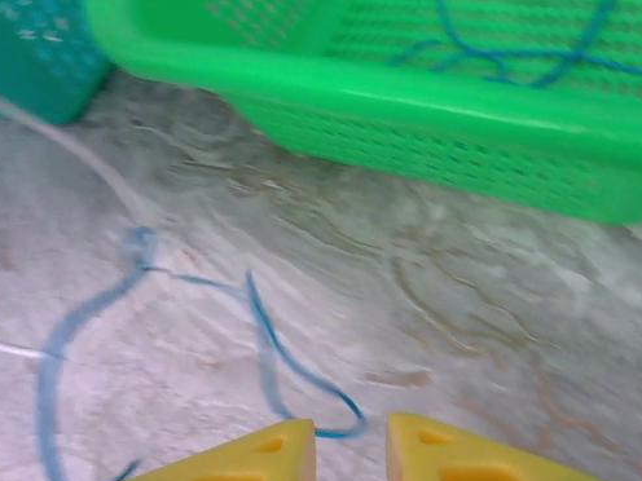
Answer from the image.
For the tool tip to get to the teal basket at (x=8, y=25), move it 16.8 cm left, 6.7 cm up and 20.5 cm forward.
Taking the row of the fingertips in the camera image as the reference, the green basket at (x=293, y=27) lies above it.
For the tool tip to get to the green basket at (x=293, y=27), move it 2.8 cm left, 6.4 cm up and 22.6 cm forward.
